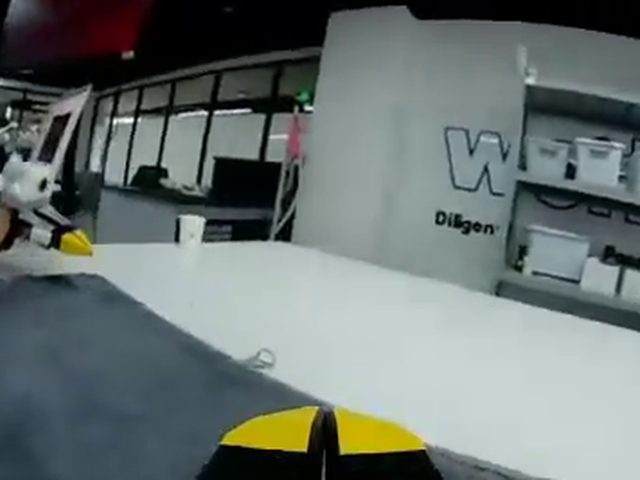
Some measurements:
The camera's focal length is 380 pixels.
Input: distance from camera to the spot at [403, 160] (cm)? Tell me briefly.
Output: Somewhere near 287.2 cm.
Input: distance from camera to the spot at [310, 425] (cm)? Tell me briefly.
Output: Somewhere near 9.6 cm.
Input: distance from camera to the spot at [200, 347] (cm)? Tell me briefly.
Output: Somewhere near 40.4 cm.
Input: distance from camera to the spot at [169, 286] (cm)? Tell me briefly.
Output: Somewhere near 61.9 cm.
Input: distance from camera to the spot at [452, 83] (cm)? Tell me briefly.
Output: Somewhere near 266.0 cm.
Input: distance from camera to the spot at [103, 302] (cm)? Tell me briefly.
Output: Somewhere near 46.2 cm.
